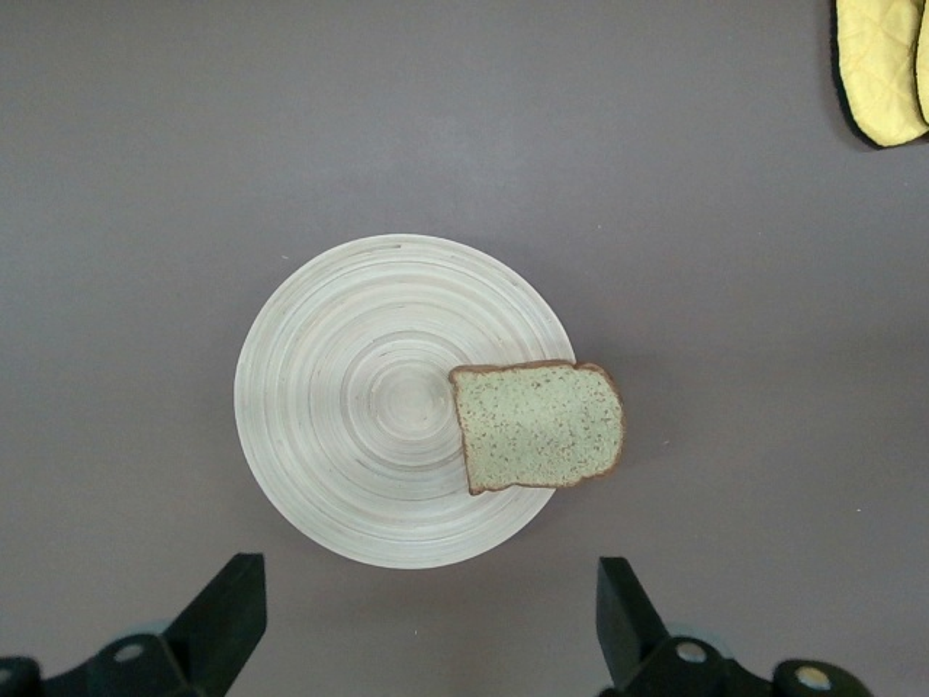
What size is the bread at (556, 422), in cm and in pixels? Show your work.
True size ≈ 13.8 cm
Edges: (462, 431), (622, 417)
Size in pixels = sqrt((622 - 462)^2 + (431 - 417)^2) = 161 px
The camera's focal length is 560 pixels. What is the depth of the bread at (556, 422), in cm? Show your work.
Distance = focal length * true size / size in pixels = 560 * 13.8 / 161 = 48.0 cm
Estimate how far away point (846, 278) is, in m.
0.506
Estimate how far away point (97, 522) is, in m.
0.533
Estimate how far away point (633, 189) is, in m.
0.494
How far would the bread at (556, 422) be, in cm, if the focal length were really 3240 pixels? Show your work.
Distance = focal length * true size / size in pixels = 3240 * 13.8 / 161 = 277.7 cm
